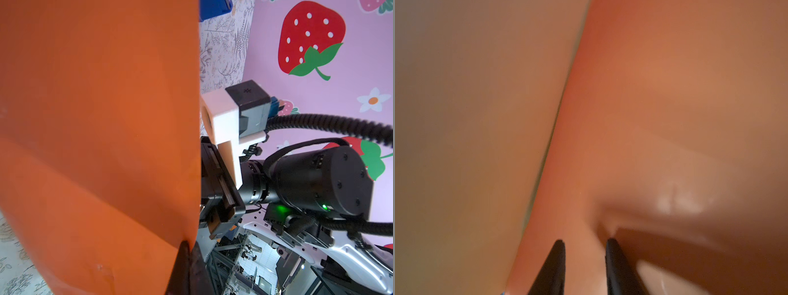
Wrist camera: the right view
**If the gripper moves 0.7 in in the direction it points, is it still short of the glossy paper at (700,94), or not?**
no

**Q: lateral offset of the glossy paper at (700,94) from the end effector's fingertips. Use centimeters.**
right 4.1 cm

